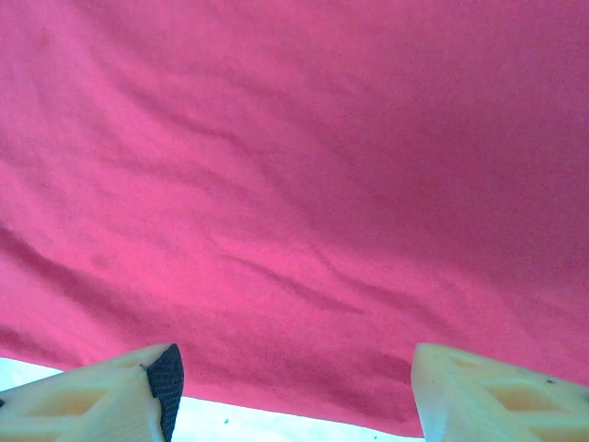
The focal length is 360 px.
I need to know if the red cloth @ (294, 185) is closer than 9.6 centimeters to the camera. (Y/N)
N
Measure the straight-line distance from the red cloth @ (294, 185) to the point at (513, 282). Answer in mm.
94 millimeters
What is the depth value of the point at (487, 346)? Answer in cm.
14.2 centimeters
